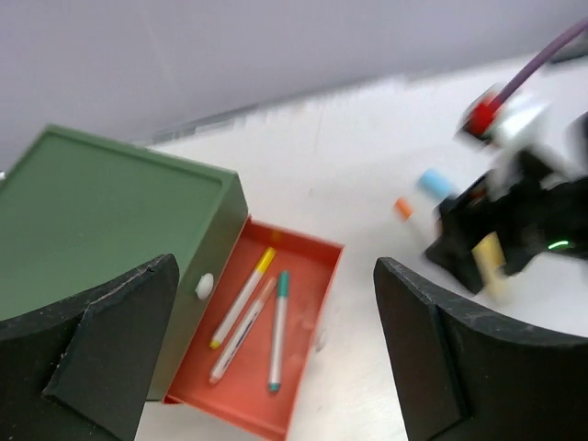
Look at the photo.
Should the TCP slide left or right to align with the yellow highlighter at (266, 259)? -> Left.
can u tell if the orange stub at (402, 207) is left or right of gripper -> Right.
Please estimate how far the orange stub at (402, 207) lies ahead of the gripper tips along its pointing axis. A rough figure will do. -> 275 millimetres.
